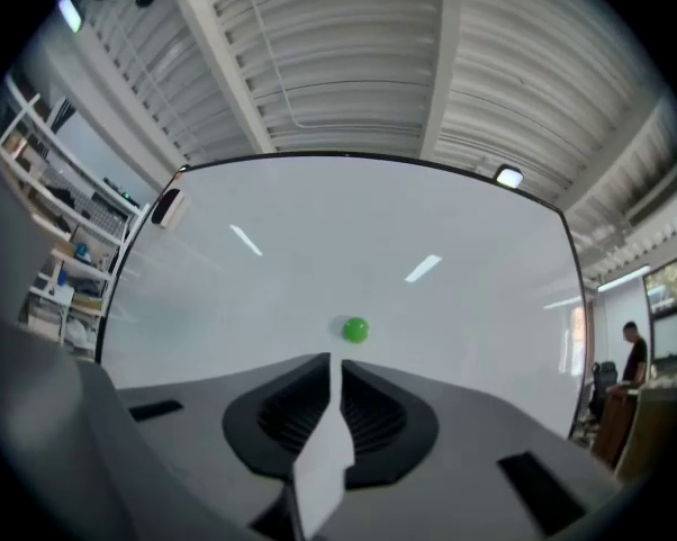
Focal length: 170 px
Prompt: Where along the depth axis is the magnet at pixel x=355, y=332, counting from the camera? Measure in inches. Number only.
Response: 7.7

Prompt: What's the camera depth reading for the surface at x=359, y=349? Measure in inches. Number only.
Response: 7.7

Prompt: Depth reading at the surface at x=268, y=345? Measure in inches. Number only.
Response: 8.1

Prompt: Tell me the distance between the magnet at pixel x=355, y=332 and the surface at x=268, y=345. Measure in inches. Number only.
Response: 4.7

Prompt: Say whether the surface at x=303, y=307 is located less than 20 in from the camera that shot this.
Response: yes

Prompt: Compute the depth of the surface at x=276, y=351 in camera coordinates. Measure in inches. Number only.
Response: 8.0

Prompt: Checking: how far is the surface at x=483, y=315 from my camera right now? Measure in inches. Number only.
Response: 7.5

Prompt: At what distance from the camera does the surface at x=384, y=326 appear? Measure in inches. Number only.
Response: 7.9

